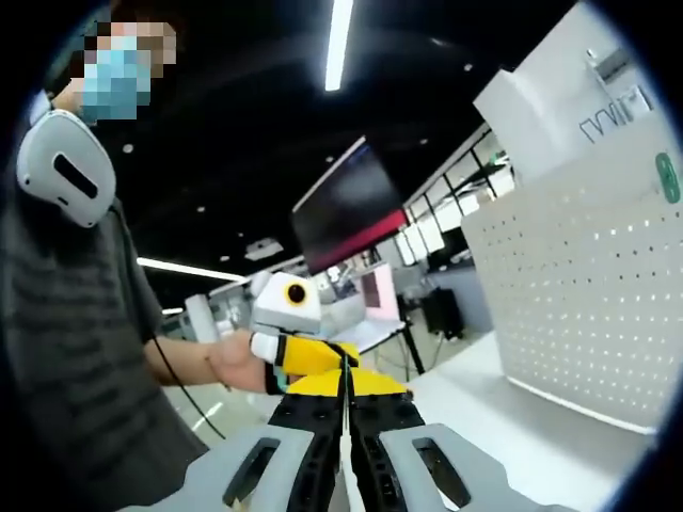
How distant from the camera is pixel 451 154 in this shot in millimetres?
3692

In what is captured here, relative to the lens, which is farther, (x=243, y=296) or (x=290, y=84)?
(x=243, y=296)

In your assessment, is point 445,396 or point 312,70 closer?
point 445,396

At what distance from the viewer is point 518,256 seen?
276mm

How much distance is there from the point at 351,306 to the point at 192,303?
3.807 m

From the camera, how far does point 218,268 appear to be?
182.13 inches

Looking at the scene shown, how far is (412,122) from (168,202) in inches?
133.38

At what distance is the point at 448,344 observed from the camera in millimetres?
2275

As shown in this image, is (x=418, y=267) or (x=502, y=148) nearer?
(x=502, y=148)

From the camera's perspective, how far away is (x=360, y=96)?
6.117ft

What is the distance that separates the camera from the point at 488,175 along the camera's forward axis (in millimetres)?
3183

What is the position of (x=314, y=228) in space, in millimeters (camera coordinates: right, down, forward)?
(-138, -157, 985)

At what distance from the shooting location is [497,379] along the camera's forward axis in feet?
1.249

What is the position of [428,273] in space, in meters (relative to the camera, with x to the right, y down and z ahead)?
(1.101, 0.124, 2.871)

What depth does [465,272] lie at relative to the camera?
218.2 centimetres

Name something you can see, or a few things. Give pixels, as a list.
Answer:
- red band [376,232]

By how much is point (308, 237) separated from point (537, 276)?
91.8 cm

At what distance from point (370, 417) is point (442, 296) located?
267.2 centimetres
